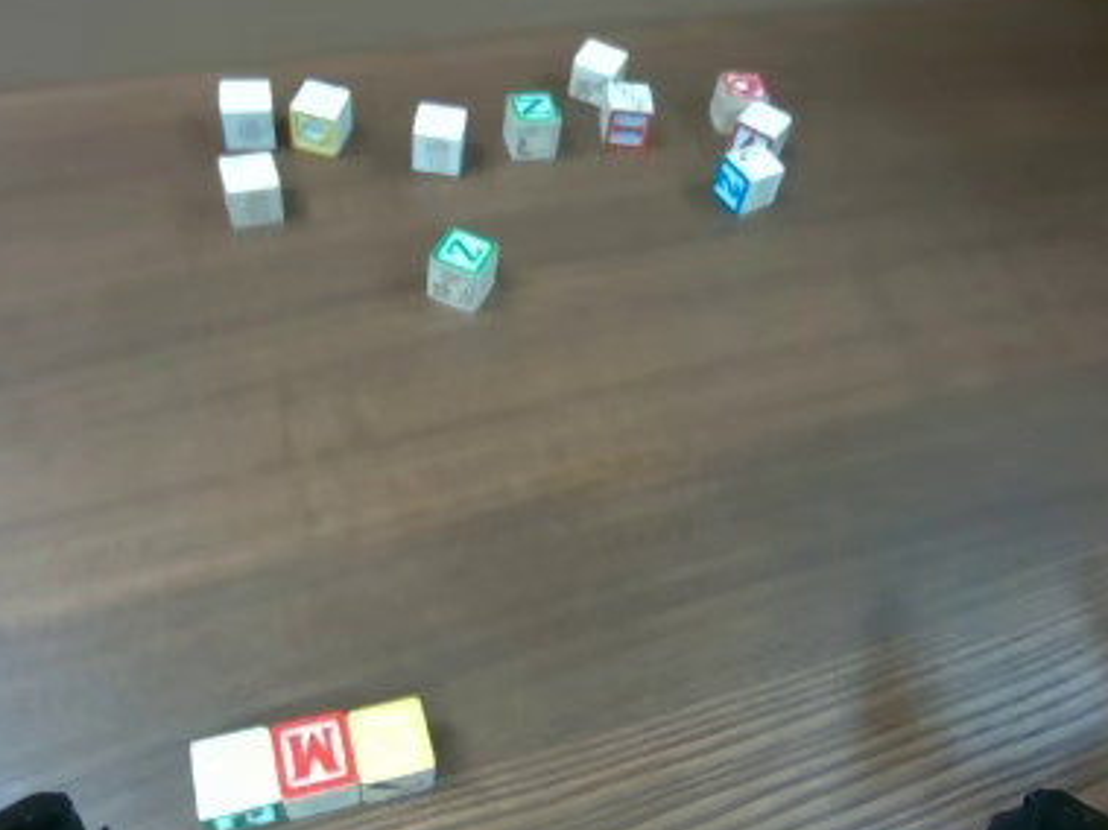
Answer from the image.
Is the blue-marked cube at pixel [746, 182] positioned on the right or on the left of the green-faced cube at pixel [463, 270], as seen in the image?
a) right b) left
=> a)
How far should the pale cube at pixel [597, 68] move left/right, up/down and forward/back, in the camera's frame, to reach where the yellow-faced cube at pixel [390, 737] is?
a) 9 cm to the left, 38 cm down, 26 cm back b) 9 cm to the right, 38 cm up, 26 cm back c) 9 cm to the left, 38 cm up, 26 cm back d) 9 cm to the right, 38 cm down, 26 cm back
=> a)
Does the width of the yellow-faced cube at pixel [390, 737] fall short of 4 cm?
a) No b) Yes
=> b)
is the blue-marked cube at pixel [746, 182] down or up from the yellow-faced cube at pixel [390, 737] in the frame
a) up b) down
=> a)
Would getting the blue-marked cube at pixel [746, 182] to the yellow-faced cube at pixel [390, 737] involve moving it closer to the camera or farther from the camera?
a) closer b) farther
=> a)
